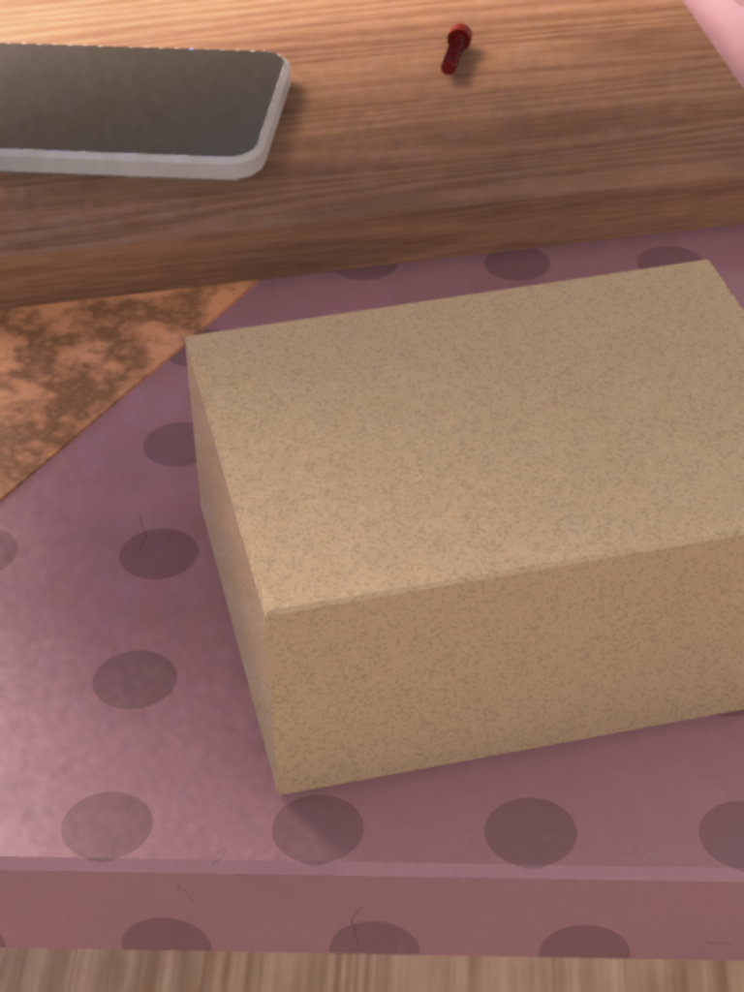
Depth to the box @ column 480, row 518, please. Report lengths in inches. Roughly is fine. Say it as you would aloud.
Seventeen inches
Compute the depth of the spot at pixel column 442, row 95 in camera coordinates. Report lengths in inches. Roughly is fine. Say it as you would aloud.
Twenty-six inches
How far is the spot at pixel column 495, row 467 from me, looking through this camera? Report lengths in inches. Roughly is fine. Say it as you would aloud.
Seventeen inches
The bolt @ column 455, row 46 — depth? Report lengths in inches. Roughly is fine. Say it as you would aloud.
Twenty-six inches
Find the depth of the spot at pixel column 586, row 139. Report lengths in inches. Roughly is fine. Say it as you would aloud.
Twenty-five inches
Which sits in front relative to the camera, the spot at pixel column 498, row 335 or the spot at pixel column 650, row 261?
The spot at pixel column 498, row 335
Where along the depth axis is the spot at pixel column 141, row 624, counting from the camera? Report lengths in inches. Roughly is fine. Say it as you would aloud.
Nineteen inches
How far from the box @ column 480, row 518 is the bolt @ column 455, row 46? Report lengths in inches. Roughly is fine. Say it as you would aloud.
Eleven inches
